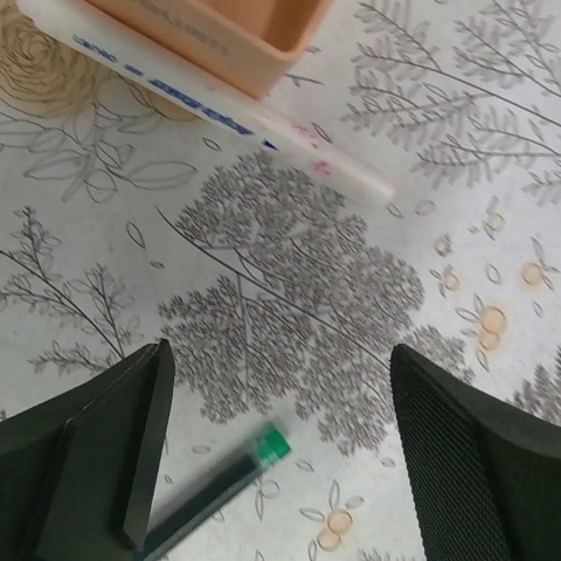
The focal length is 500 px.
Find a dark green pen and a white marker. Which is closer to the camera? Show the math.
Dark green pen: at (268, 450), depth: about 16.9 cm
White marker: at (92, 37), depth: about 13.8 cm
Depths: 13.8 < 16.9
Answer: white marker
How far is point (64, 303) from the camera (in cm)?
15.5
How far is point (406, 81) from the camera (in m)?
0.172
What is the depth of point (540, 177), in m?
0.190
